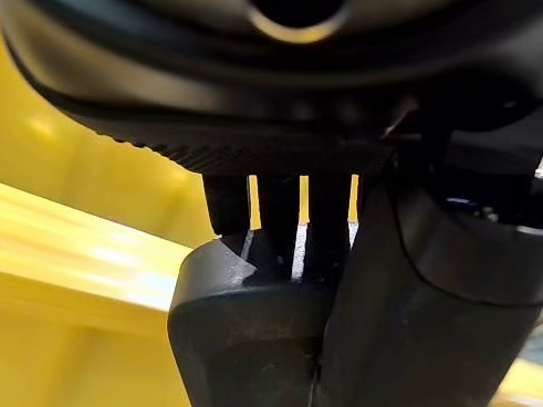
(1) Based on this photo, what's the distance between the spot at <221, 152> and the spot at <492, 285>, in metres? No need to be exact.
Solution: 0.06 m
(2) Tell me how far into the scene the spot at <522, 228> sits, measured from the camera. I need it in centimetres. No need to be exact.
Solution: 6 cm
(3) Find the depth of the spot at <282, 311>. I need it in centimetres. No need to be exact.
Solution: 9 cm
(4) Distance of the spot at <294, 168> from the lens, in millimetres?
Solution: 79 mm
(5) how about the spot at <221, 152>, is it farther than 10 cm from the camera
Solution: no
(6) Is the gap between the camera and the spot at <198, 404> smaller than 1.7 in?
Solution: no
